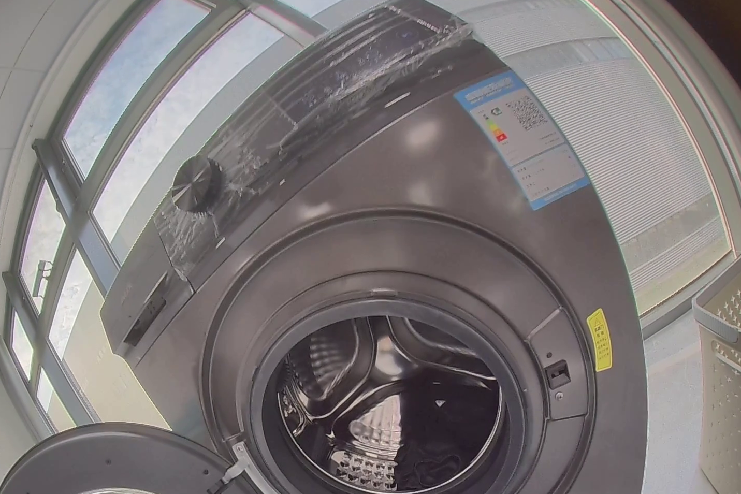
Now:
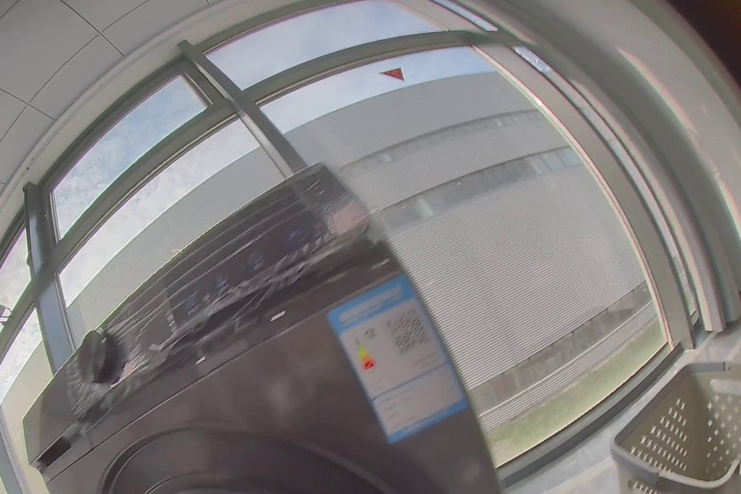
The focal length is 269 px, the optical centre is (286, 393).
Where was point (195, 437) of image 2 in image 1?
[325, 234]
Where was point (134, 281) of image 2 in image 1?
hidden
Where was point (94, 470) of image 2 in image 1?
[197, 318]
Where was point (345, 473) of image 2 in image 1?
[494, 247]
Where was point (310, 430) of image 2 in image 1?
[457, 201]
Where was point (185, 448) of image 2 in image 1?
[312, 251]
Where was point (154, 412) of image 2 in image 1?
[274, 218]
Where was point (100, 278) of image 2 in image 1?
[138, 200]
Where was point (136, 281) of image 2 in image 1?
hidden
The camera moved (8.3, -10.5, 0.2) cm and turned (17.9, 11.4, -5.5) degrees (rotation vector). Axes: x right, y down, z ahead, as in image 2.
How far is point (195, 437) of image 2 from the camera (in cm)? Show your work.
Match in image 1: (325, 234)
Lens distortion: too large to triangulate
Estimated depth ≈ 24.4 cm
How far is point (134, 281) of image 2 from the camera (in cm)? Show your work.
Match in image 1: hidden, so can't triangulate
Estimated depth ≈ 114.6 cm
